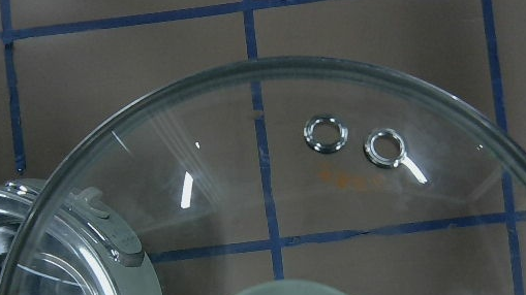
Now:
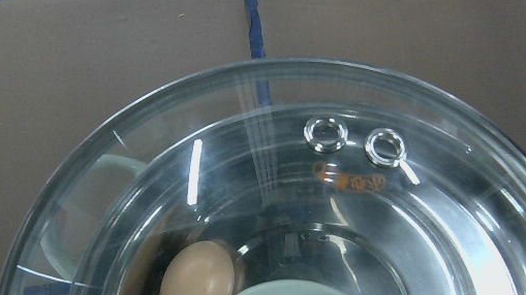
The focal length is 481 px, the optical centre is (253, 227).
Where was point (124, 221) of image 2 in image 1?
out of view
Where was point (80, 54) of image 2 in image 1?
out of view
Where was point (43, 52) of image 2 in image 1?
out of view
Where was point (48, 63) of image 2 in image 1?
out of view
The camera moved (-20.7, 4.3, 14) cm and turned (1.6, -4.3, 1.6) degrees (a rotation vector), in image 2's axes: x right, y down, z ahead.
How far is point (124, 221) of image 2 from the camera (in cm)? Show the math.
Match in image 1: out of view, so can't triangulate
Depth by eye ≈ 22.3 cm
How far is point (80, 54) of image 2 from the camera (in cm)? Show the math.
Match in image 1: out of view, so can't triangulate
Depth by eye ≈ 37.2 cm
